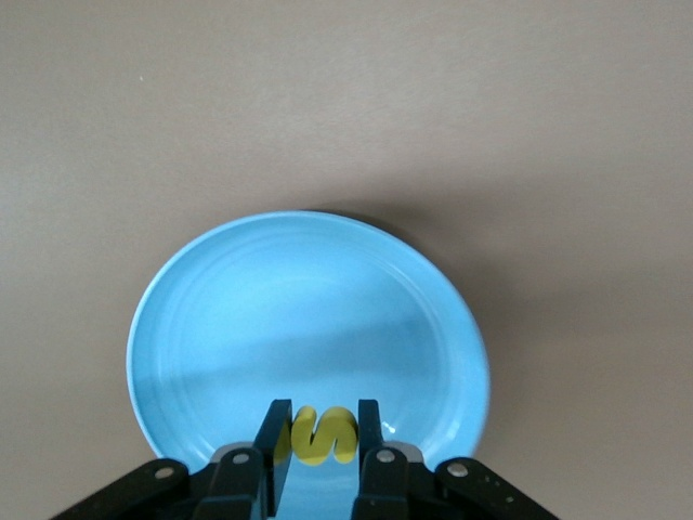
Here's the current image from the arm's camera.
depth check: point [37, 376] beyond point [69, 73]? Yes or no?
Answer:
yes
For this image, determine the depth of the blue plate at [309, 325].
Answer:
24.0 cm
Is point [541, 410] farther from the camera than point [628, 81]? Yes or no?
Answer:
yes
What is the Euclidean distance between point [69, 73] and the blue plate at [309, 325]?
Answer:
18.7 cm
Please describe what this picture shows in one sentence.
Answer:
A black gripper holds a small yellow squiggle-shaped object over a round blue plate on a plain greyish-beige surface.
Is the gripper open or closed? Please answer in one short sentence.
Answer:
The gripper is partly closed, with a gap remaining between its fingers.
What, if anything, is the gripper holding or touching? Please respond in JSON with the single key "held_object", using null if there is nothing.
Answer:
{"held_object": "yellow curved, squiggle-shaped object"}
